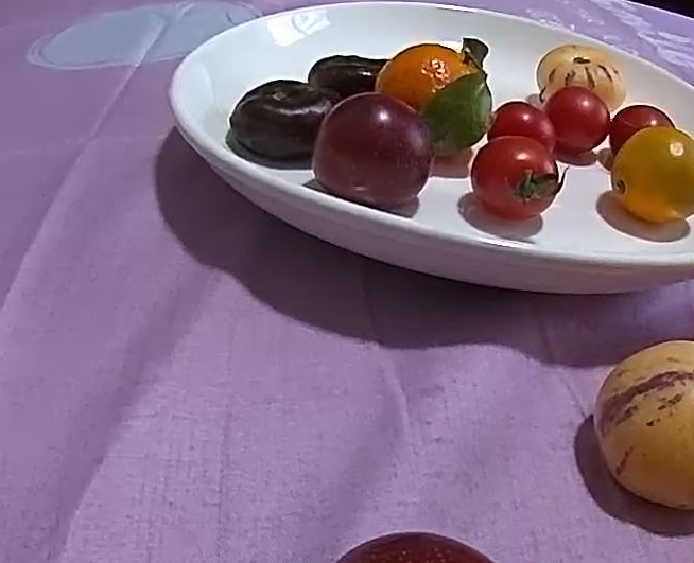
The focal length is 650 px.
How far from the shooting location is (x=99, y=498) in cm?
14.3

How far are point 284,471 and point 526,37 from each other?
0.30 metres

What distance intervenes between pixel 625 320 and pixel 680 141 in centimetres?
7.7

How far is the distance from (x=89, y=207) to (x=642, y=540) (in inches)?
8.78

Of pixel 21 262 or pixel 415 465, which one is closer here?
pixel 415 465

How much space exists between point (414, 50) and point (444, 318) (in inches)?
4.49

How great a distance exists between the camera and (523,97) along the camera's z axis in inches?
13.10

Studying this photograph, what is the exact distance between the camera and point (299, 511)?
0.14 meters

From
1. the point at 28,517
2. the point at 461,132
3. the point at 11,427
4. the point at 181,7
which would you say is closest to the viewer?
the point at 28,517

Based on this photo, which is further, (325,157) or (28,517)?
(325,157)

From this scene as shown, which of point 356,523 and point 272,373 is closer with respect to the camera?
point 356,523

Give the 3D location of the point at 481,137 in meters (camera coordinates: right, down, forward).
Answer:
(0.049, -0.056, 0.241)

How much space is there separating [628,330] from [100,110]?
271 millimetres

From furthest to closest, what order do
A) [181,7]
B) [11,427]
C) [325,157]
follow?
1. [181,7]
2. [325,157]
3. [11,427]

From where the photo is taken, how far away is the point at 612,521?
0.471 ft

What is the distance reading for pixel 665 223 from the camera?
0.23 meters

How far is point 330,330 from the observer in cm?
19.2

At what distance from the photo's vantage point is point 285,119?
0.24 metres

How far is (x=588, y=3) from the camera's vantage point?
0.61 meters

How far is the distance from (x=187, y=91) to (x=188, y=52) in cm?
16.0

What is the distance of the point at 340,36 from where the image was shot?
33.7 cm

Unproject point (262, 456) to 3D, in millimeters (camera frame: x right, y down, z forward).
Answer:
(-21, 42, 156)

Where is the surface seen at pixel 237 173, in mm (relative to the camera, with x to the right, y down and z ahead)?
(-32, -32, 188)
